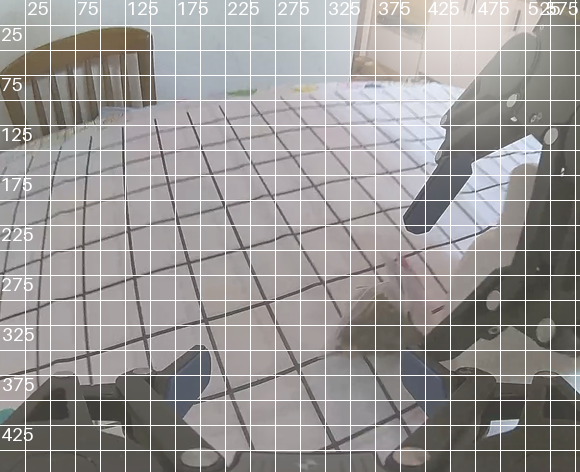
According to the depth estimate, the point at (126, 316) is 201 millimeters from the camera.
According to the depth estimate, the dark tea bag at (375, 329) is 185 millimeters from the camera.
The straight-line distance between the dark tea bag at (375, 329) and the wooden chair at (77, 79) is 1000 millimeters.
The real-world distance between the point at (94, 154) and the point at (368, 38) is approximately 2943 millimeters.
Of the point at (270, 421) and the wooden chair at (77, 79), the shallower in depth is the point at (270, 421).
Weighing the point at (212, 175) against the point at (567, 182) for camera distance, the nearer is the point at (567, 182).
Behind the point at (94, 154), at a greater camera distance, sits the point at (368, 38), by 2336 millimeters.
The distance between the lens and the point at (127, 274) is 224 millimeters.
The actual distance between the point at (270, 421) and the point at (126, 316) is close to 107 millimeters.
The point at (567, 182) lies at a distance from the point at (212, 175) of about 266 millimeters.
